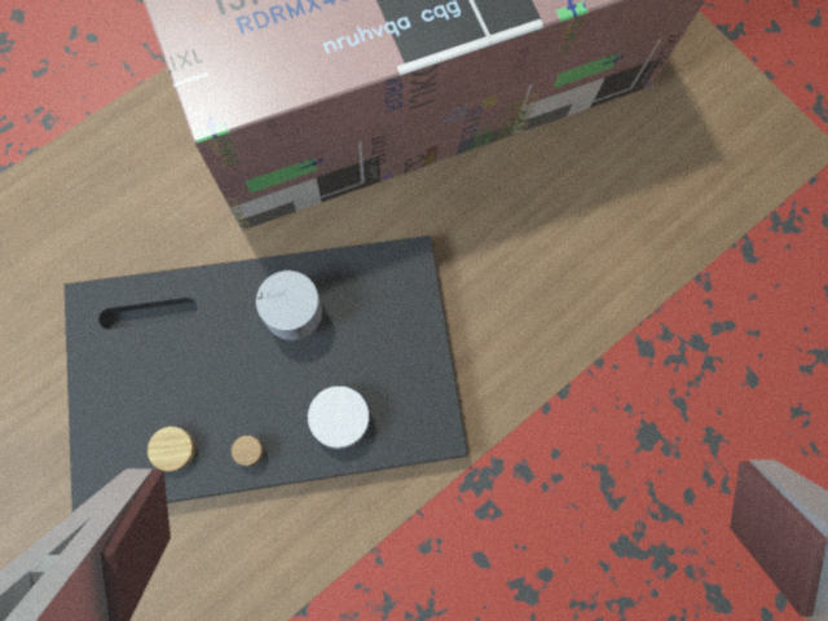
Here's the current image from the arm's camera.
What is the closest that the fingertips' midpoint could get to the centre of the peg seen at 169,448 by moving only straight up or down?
about 10.4 centimeters
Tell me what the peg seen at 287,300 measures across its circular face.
about 2.6 centimeters
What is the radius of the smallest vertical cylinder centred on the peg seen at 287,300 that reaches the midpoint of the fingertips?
about 9.8 centimeters
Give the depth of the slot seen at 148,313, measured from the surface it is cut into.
about 0.9 centimeters
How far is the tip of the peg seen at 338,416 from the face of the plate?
about 1.1 centimeters
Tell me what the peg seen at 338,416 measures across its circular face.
about 2.5 centimeters
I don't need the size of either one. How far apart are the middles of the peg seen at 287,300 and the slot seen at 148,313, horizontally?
about 6.5 centimeters
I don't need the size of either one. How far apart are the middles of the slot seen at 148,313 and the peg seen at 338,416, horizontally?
about 9.9 centimeters
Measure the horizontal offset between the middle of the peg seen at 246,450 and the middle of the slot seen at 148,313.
about 7.8 centimeters
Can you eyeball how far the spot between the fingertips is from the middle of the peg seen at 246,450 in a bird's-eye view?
about 7.2 centimeters
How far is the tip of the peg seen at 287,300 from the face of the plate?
about 2.0 centimeters
